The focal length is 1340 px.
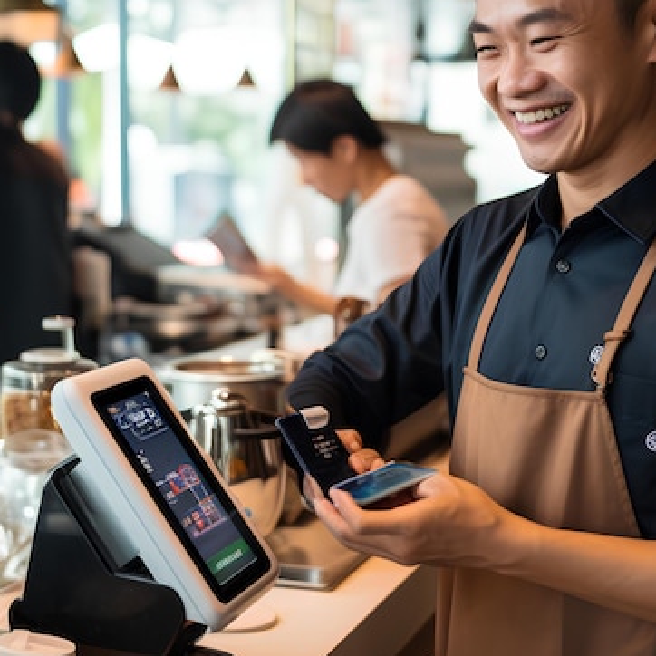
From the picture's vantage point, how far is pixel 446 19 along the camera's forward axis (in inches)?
279

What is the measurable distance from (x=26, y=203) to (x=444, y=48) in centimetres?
364

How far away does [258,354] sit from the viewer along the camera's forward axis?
2646 millimetres

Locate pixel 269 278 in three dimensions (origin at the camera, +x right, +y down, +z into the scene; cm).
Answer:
(-19, -16, 420)

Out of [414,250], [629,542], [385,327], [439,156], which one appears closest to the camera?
[629,542]

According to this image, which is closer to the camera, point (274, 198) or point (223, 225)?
point (223, 225)

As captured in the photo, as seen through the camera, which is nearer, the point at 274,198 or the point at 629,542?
the point at 629,542

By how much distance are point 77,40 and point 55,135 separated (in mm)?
592

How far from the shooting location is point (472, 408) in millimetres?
1638

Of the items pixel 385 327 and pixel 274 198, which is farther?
pixel 274 198

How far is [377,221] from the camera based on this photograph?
3.75 metres

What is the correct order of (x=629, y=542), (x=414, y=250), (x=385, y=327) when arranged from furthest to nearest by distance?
(x=414, y=250)
(x=385, y=327)
(x=629, y=542)

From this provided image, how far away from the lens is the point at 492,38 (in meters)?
1.52

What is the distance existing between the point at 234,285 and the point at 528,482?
440cm

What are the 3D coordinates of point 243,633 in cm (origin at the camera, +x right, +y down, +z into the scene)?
(-11, 41, 181)

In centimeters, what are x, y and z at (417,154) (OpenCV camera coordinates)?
(34, -66, 511)

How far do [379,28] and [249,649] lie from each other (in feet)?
16.5

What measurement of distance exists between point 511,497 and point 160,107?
7.08 m

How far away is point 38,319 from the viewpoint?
4277mm

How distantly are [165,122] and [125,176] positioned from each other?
2.08 ft

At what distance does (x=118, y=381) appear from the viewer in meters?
1.47

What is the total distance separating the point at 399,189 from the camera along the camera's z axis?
3.76 m

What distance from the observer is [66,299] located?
433cm
